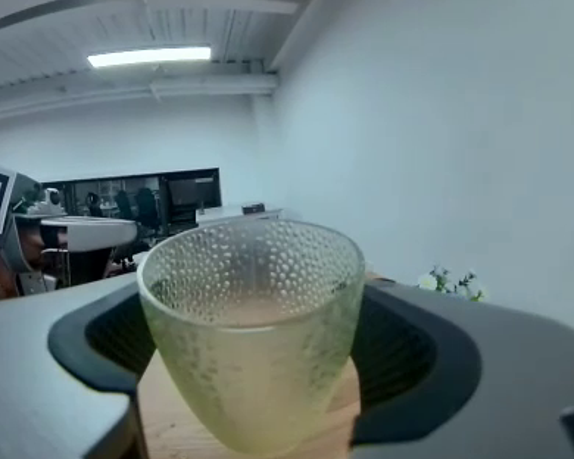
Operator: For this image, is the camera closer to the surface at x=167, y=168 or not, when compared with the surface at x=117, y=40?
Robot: No.
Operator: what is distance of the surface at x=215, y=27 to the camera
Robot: Approximately 143 cm.
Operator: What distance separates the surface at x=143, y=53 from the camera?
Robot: Approximately 107 cm.
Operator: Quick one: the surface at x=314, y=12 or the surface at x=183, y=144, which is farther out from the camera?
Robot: The surface at x=183, y=144.
